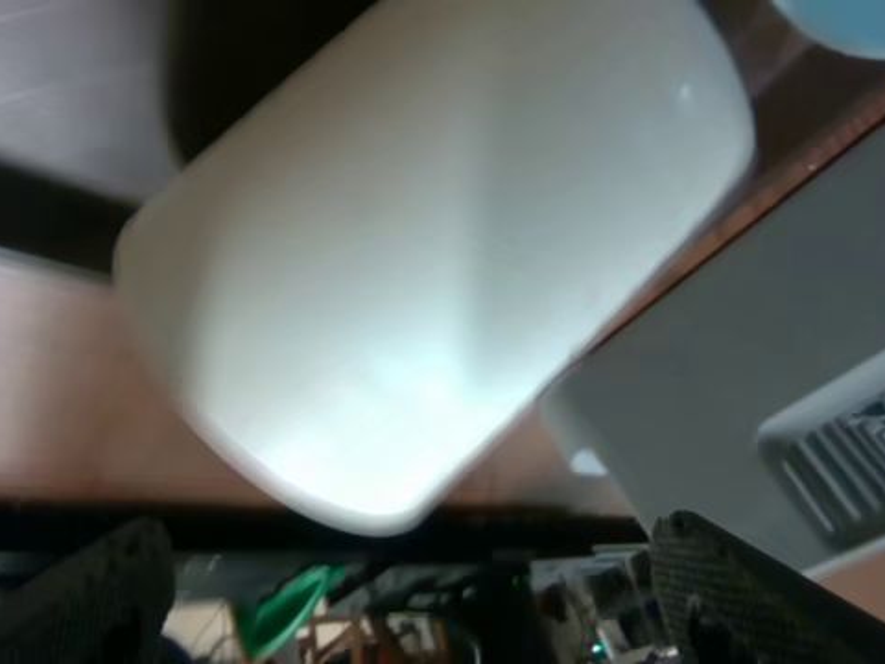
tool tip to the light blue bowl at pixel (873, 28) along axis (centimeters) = 2.5
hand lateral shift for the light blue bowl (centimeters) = 6.8 right
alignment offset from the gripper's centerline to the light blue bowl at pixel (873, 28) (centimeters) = 6.8 right and 7.4 up
